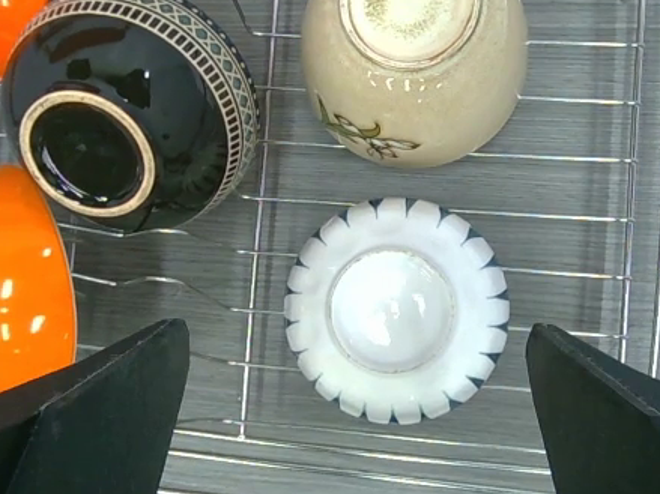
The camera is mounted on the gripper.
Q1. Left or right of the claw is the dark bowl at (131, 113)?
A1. Left

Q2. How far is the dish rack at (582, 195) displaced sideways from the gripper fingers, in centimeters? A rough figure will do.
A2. 12 centimeters to the right

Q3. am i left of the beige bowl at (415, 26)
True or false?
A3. True

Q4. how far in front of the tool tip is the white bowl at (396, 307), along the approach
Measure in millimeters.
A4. 67 millimeters

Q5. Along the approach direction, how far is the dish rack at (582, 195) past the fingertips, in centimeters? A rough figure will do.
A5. 16 centimeters

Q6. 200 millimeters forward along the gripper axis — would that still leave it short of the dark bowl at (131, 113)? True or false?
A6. False

